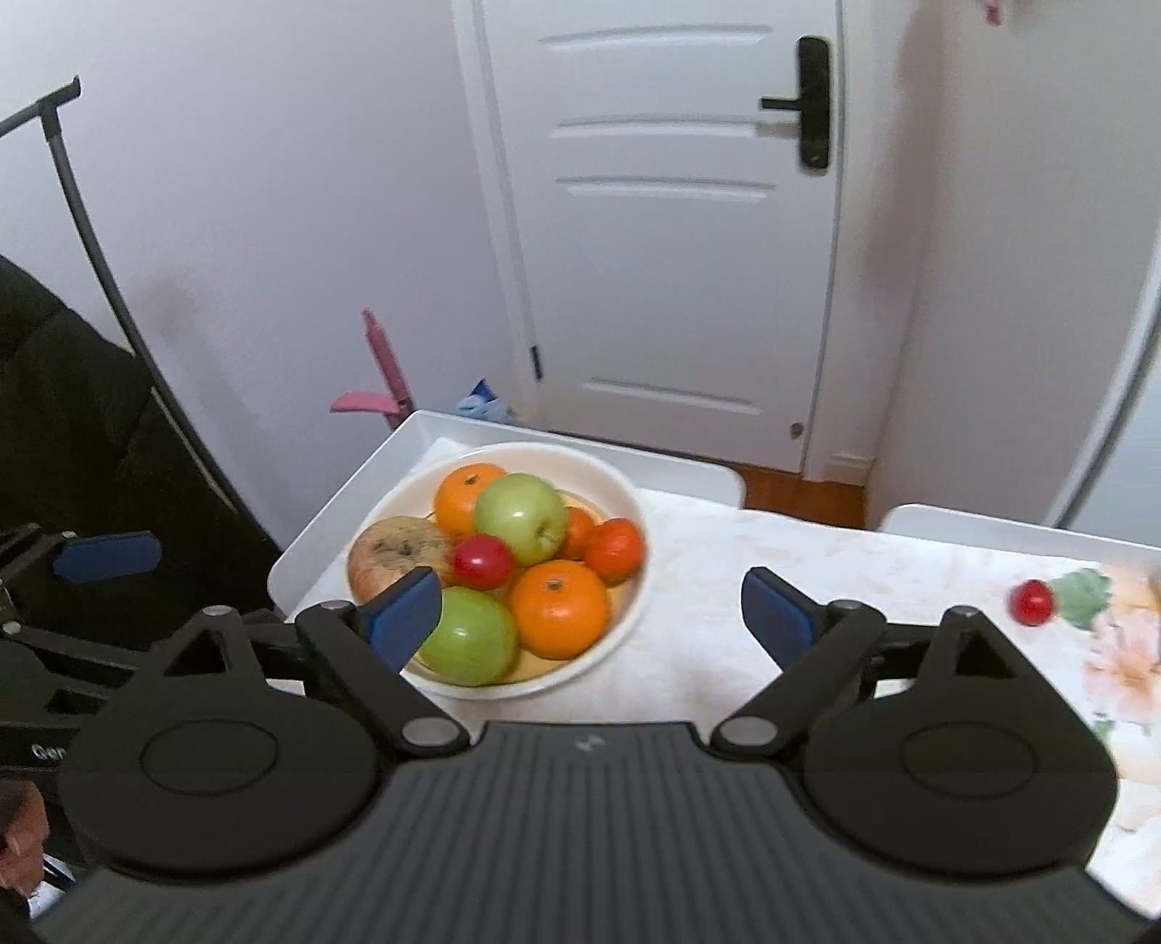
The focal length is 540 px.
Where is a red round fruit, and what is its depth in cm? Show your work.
Pixel: (481, 562)
Edge pixels: (453, 562), (514, 562)
Span in the image = 514 − 453 = 61 px
Physical span ≈ 3.1 cm
Depth = focal length × physical span / span in the image = 540 × 3.1 / 61 = 27.4 cm
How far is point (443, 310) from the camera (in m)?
1.19
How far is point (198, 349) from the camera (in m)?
0.63
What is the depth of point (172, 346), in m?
0.59
